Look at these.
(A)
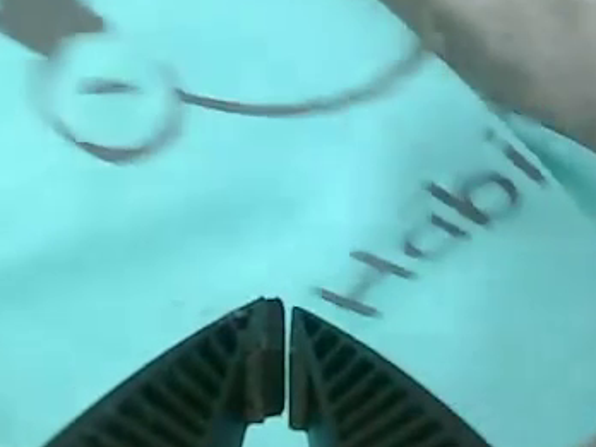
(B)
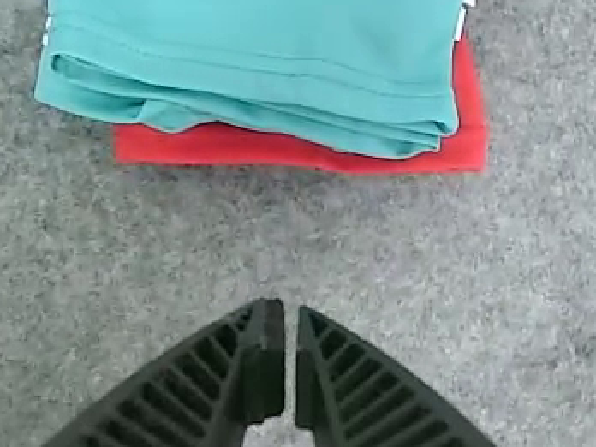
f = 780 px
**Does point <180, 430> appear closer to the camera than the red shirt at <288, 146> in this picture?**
Yep

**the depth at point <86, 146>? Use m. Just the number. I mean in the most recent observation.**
0.290

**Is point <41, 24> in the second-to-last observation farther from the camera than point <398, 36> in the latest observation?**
Nope

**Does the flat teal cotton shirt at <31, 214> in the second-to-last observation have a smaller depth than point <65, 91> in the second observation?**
Yep

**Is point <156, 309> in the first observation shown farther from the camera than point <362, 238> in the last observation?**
Nope

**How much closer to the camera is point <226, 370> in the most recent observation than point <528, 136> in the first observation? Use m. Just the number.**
0.059

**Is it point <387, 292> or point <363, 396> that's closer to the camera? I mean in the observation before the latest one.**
point <363, 396>

